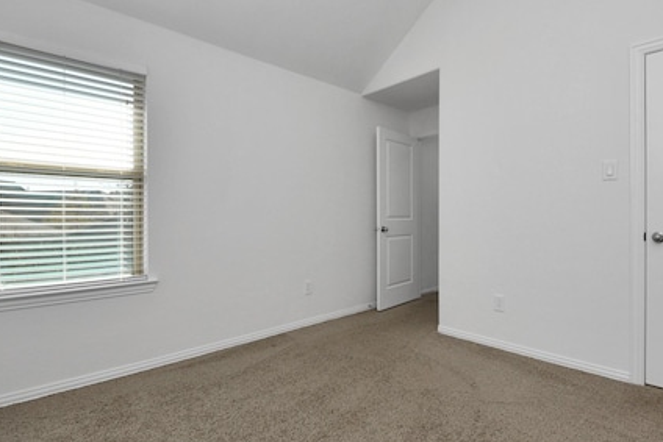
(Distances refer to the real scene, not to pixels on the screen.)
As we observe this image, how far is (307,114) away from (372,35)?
918 mm

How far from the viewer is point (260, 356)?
271 centimetres

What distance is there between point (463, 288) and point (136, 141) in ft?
8.76

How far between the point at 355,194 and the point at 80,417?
9.11 feet

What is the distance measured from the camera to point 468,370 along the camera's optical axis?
235cm

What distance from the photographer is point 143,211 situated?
2.58 metres

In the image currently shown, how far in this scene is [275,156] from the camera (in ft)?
10.6

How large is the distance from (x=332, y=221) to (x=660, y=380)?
2.68 metres

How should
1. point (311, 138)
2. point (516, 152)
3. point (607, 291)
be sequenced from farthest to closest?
point (311, 138)
point (516, 152)
point (607, 291)

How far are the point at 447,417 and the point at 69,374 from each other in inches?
86.3

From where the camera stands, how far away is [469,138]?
9.45ft

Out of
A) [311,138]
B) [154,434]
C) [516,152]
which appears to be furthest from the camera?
[311,138]

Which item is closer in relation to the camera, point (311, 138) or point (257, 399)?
point (257, 399)

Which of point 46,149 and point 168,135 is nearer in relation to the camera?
point 46,149

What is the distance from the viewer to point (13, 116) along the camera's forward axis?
7.01ft

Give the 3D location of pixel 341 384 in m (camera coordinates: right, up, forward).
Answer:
(0.07, -0.99, 2.22)

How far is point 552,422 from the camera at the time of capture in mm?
1730

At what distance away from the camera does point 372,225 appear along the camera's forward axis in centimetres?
407

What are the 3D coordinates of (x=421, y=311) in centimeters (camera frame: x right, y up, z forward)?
(97, -96, 383)

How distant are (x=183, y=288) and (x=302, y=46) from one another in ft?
7.11

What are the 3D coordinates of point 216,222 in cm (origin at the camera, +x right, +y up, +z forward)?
(-88, -1, 290)

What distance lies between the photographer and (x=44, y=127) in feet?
7.29

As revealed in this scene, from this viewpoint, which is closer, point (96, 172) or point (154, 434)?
point (154, 434)
